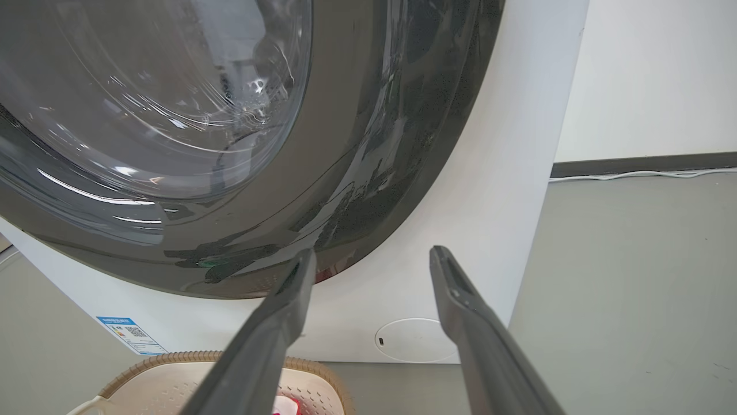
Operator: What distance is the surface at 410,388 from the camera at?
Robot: 0.397 m
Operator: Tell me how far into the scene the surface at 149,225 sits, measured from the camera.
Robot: 0.248 m
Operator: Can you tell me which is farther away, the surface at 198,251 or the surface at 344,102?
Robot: The surface at 198,251
